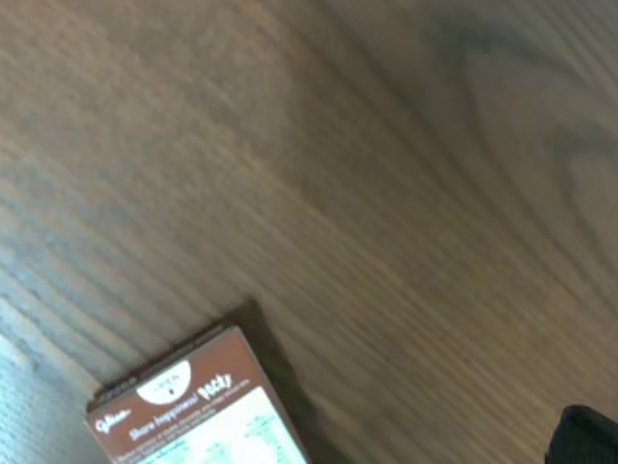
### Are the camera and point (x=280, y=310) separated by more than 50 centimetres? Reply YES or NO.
NO

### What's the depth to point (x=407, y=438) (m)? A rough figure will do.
0.33 metres

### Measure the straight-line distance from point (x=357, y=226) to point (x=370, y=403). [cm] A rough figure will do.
9 centimetres

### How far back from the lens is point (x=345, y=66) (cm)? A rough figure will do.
31 centimetres

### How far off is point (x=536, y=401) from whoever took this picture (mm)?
352 millimetres

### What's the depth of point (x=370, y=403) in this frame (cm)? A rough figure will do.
33 centimetres

